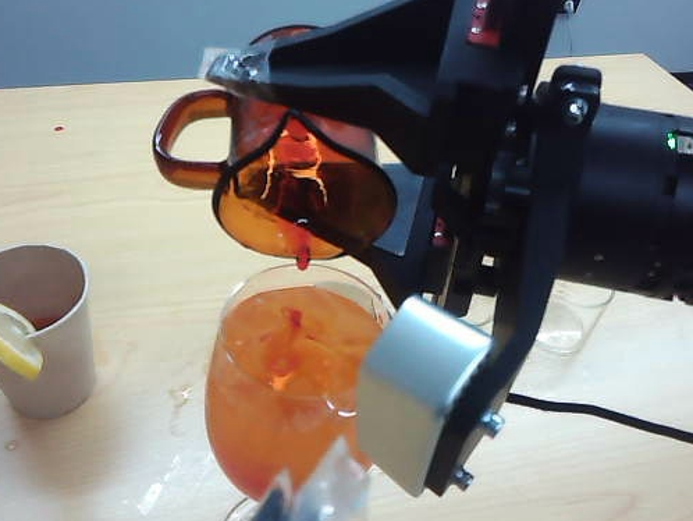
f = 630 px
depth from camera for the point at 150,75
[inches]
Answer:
About 72.5 inches.
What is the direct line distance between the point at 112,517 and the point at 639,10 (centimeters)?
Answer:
Estimated: 256.9 centimeters.
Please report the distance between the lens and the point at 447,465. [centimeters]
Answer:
Roughly 14.4 centimeters from the viewpoint.
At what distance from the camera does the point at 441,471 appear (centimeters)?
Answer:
I'd estimate 14.6 centimeters.
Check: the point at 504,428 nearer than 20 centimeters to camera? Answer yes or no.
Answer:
no
